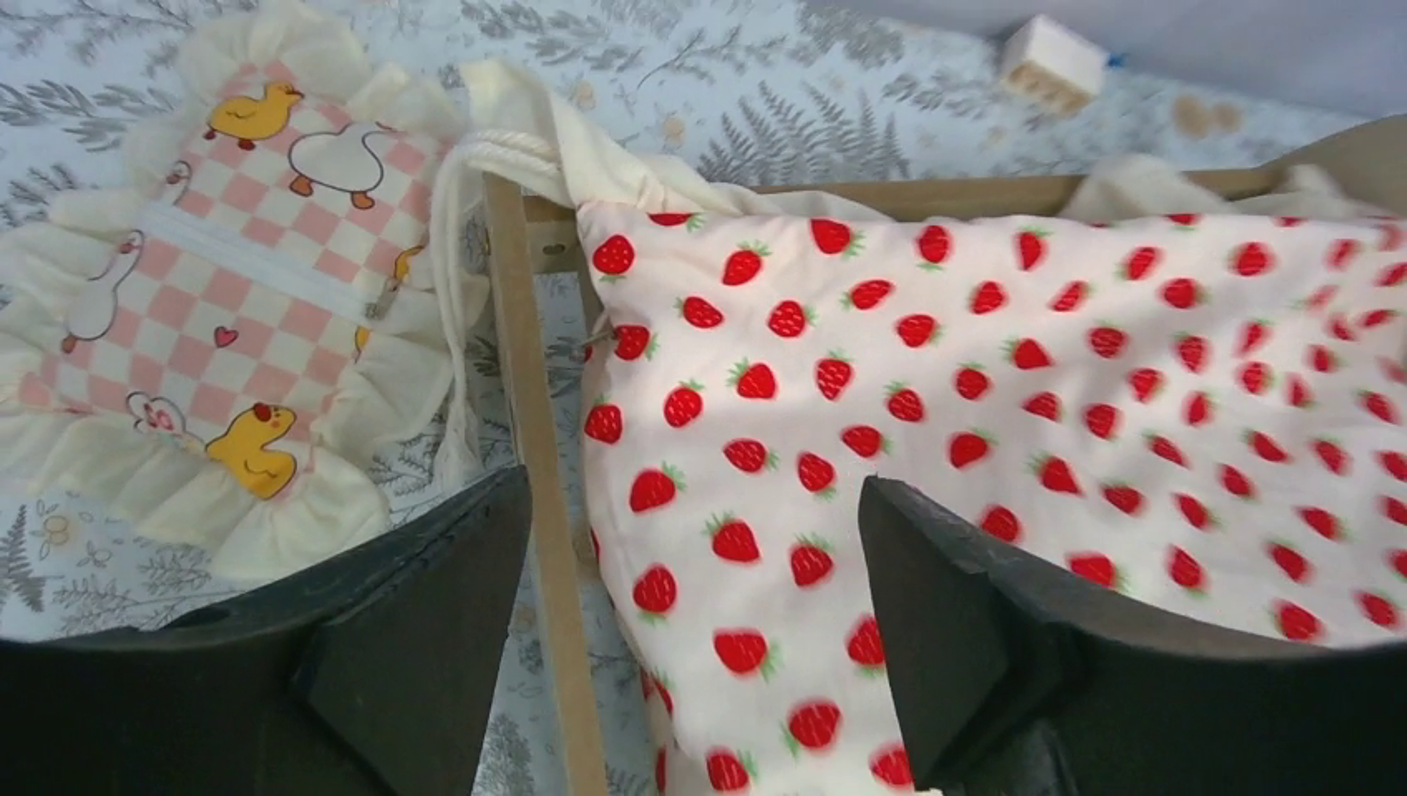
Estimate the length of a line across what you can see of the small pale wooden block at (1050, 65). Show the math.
Physical span ≈ 7.5 cm
Edges: (1007, 40), (1097, 93)
Span in the image = sqrt((1097 - 1007)^2 + (93 - 40)^2) = 104 px
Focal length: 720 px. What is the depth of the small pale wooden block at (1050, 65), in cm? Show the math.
Depth = focal length * physical span / span in the image = 720 * 7.5 / 104 = 51.9 cm
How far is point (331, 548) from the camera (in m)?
0.329
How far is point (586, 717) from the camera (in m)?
0.247
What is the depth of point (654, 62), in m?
0.446
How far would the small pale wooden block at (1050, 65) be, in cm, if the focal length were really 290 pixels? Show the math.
Depth = focal length * physical span / span in the image = 290 * 7.5 / 104 = 20.9 cm
